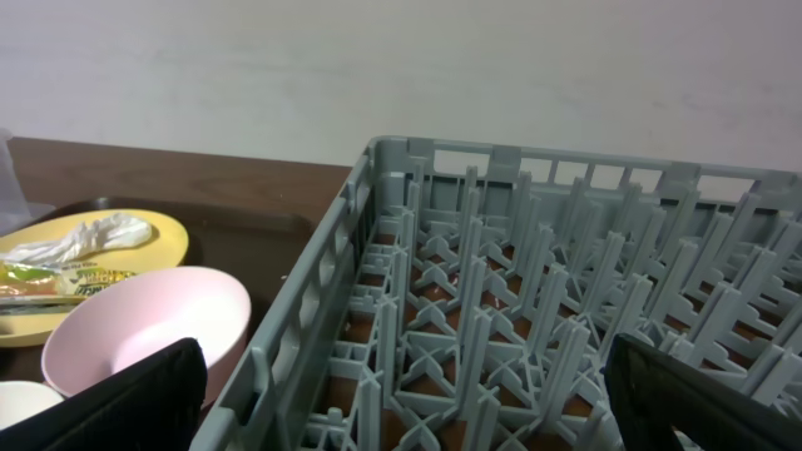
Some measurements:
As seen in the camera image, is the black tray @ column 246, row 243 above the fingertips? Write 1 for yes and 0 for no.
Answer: 1
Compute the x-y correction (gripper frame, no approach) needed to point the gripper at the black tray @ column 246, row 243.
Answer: left by 16.3 centimetres / down by 12.8 centimetres
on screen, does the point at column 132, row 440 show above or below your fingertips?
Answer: below
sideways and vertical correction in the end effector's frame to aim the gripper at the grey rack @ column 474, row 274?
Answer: right by 5.0 centimetres / down by 7.1 centimetres
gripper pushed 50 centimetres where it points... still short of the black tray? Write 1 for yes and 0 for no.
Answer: 0
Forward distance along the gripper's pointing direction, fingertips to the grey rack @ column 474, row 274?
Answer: around 16.0 centimetres
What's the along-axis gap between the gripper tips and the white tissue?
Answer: around 28.6 centimetres
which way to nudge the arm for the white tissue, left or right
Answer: left
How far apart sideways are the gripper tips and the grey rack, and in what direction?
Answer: right by 5.0 centimetres
